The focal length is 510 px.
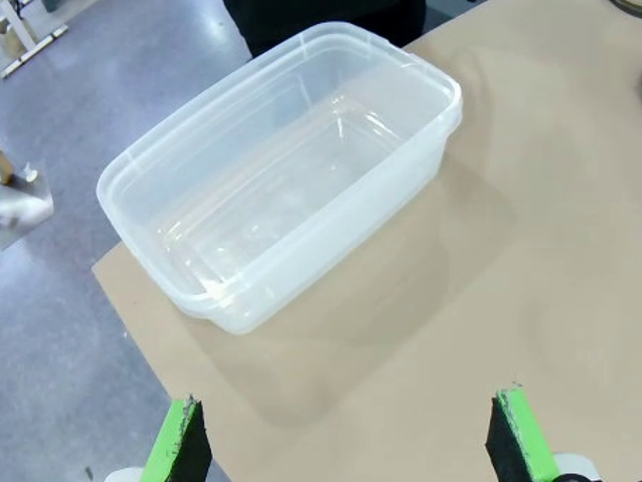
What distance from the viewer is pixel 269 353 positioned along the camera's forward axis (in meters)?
0.475

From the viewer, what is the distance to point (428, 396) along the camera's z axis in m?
0.430

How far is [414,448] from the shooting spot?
1.339 feet

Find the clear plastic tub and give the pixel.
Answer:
(280, 51)

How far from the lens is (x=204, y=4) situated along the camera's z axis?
247.0 centimetres

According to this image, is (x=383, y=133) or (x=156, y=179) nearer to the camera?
(x=156, y=179)

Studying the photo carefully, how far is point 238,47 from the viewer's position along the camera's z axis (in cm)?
219.9

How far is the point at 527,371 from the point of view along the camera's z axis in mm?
427

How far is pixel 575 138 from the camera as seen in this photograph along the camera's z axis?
559 mm

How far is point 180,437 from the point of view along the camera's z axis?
115 mm

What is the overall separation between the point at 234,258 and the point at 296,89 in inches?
8.29

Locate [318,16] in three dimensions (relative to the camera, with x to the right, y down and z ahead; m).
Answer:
(-0.006, -0.348, 0.741)

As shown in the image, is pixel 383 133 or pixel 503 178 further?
pixel 383 133

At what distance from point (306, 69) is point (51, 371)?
1419mm

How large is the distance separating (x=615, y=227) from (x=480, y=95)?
24.1 centimetres

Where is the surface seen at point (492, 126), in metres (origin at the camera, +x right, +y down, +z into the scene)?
(0.204, -0.141, 0.584)

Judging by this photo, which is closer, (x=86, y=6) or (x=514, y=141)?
(x=514, y=141)

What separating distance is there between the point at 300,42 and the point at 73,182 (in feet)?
5.597
